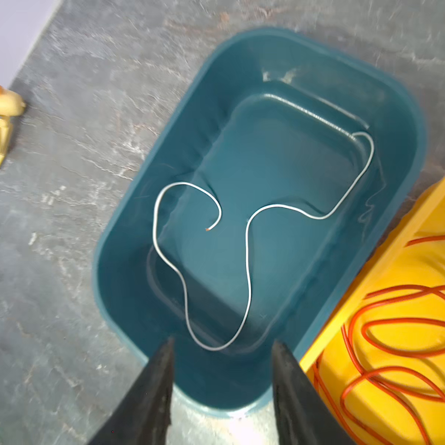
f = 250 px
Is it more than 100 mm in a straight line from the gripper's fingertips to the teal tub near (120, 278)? Yes
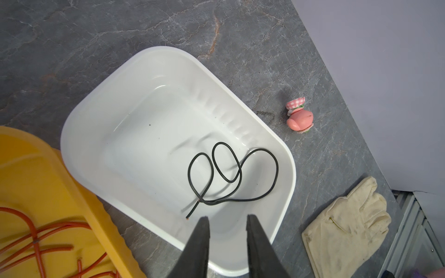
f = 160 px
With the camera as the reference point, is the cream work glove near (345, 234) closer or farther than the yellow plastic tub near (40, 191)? farther
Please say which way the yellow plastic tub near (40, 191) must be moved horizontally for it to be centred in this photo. right
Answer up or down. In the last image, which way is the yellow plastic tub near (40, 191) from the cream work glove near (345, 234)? up
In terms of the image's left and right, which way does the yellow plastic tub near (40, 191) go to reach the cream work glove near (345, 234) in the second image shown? right
